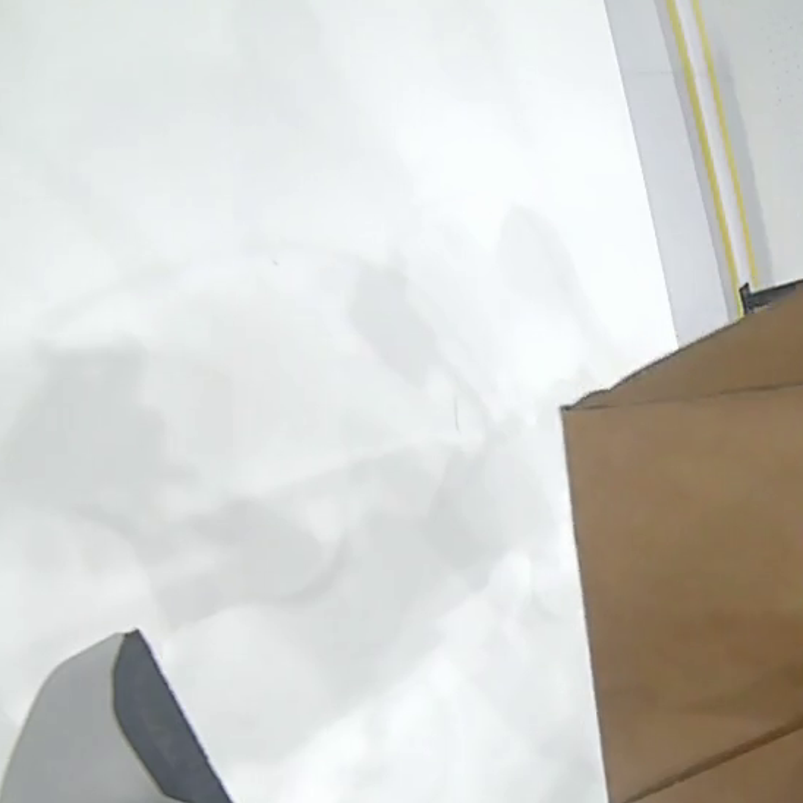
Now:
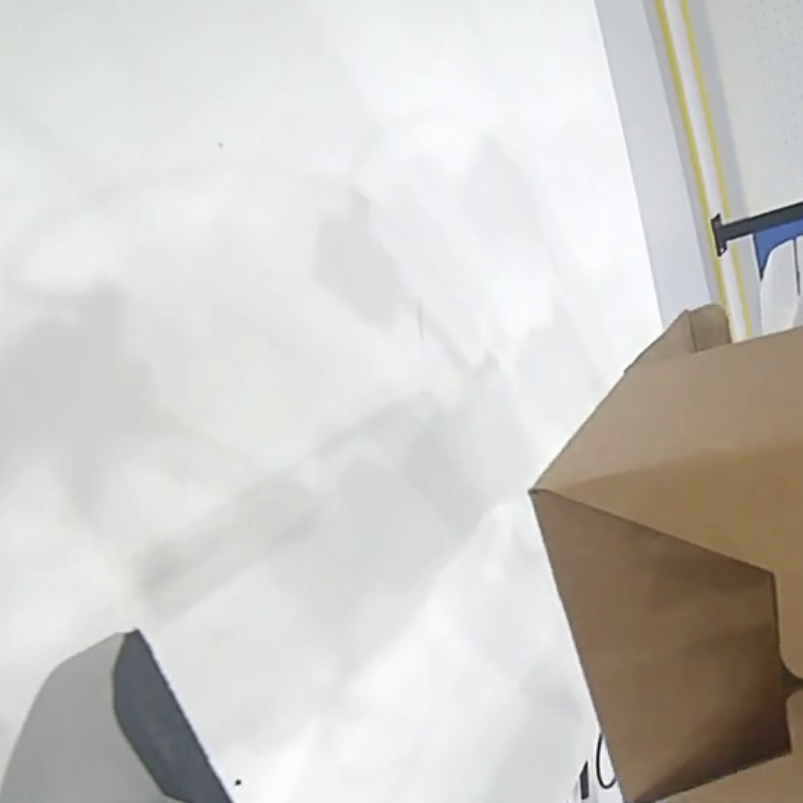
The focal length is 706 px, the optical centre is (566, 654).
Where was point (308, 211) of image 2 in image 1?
[341, 277]
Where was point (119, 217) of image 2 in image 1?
[159, 281]
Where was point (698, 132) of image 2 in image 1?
[727, 204]
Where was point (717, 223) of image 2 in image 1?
[745, 291]
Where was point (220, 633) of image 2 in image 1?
[236, 679]
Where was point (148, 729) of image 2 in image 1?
on the gripper
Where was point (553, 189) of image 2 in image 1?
[580, 258]
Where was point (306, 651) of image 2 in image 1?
[321, 698]
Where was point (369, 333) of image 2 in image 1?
[396, 391]
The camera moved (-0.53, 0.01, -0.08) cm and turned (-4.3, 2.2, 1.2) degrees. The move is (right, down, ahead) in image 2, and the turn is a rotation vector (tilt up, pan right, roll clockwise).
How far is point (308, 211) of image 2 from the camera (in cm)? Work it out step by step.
Match in image 1: (341, 277)
Lens distortion: too large to triangulate
Depth by eye ~ 27.2 cm
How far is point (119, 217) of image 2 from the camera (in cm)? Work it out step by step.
Match in image 1: (159, 281)
Lens distortion: too large to triangulate
Depth by eye ~ 20.6 cm
